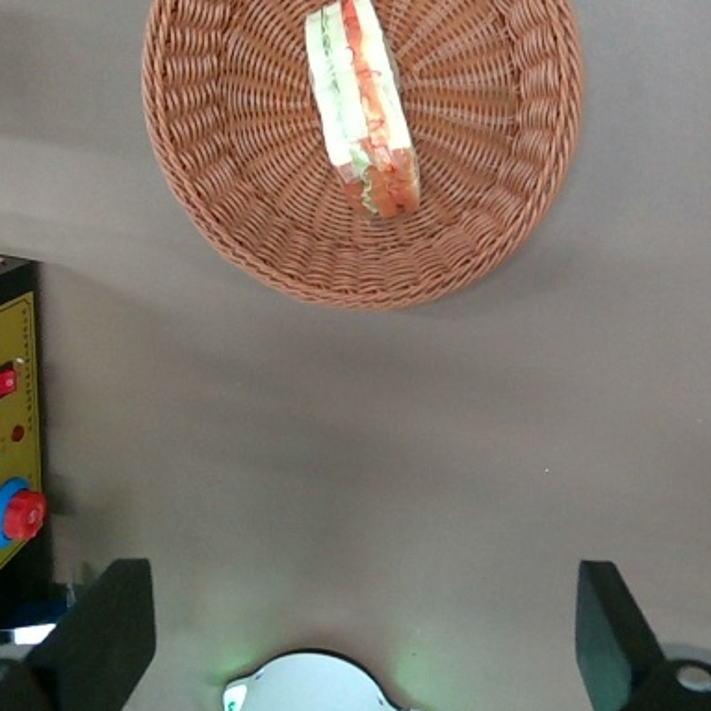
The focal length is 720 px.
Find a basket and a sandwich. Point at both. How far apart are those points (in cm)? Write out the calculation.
Basket: at (236, 184), depth ≈ 53.7 cm
Sandwich: at (362, 106), depth ≈ 42.3 cm
Difference in the image plane ≈ 10.6 cm
Depth difference = 53.7 - 42.3 = 11.4 cm
Total distance = √(difference in the image plane² + depth difference²) = √(10.6² + 11.4²) = 15.6 cm
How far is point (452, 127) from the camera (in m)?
0.516
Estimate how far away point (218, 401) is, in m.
0.614
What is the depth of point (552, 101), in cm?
47.9
